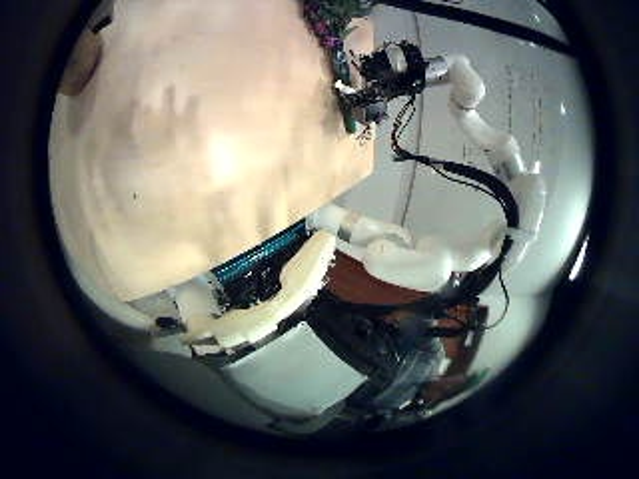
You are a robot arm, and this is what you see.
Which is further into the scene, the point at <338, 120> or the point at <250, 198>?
point at <338, 120>
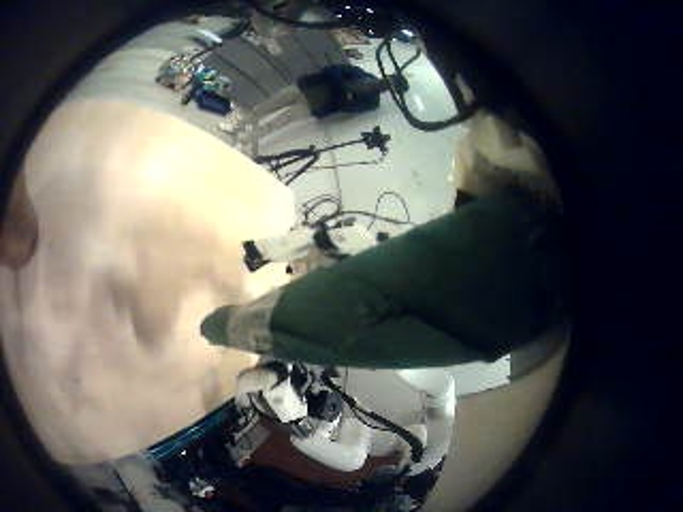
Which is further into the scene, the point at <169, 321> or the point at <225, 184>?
point at <225, 184>
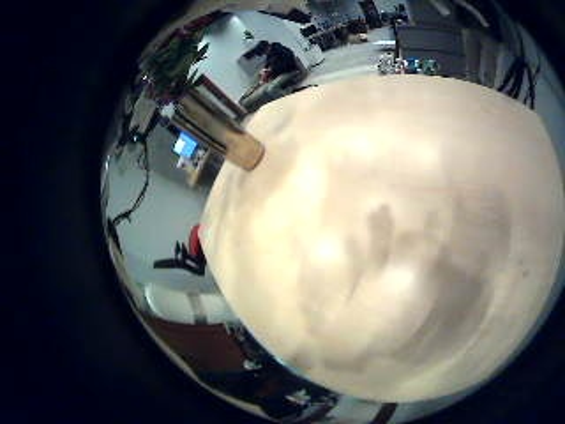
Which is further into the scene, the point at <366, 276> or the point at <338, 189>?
point at <338, 189>
